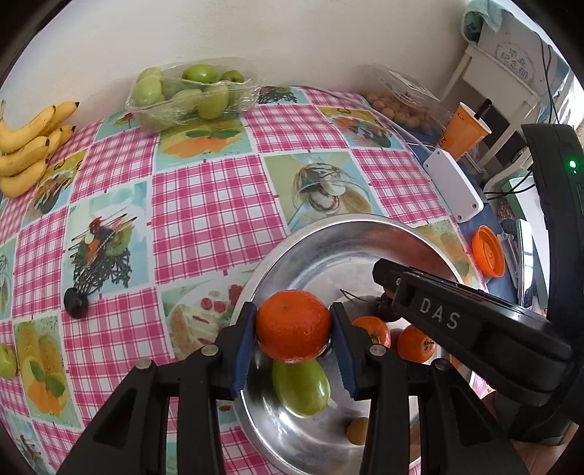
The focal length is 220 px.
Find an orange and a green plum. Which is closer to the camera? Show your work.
Orange: pixel (292, 322), depth ≈ 10.1 cm
Green plum: pixel (214, 103), depth ≈ 22.5 cm
Comparison: 10.1 < 22.5
Closer: orange
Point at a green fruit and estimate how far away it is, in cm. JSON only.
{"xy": [301, 384], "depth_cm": 12.5}
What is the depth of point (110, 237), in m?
0.167
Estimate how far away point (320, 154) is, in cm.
25.7
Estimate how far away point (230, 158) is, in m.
0.228
